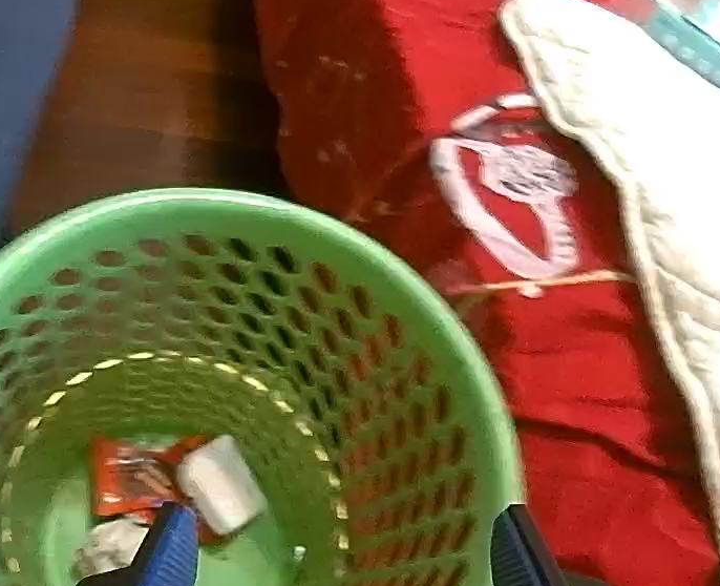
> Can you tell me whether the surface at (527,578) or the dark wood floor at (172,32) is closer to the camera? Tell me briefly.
The nearer one is the surface at (527,578).
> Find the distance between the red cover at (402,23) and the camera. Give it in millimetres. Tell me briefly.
The red cover at (402,23) sits about 539mm away.
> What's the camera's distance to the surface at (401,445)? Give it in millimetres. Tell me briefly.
Roughly 366mm from the viewpoint.
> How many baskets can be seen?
There is one basket in view.
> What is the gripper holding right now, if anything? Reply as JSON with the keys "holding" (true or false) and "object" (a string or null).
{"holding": false, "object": null}
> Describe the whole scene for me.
The camera looks down into a round green plastic basket with holes in its sides and a few bits of litter, including a shiny wrapper and something white, at the bottom. Beside it is red fabric with a pale printed design, partly covered by a cream quilted cloth. A strip of wooden floor shows at the top left, next to something blue at the edge.
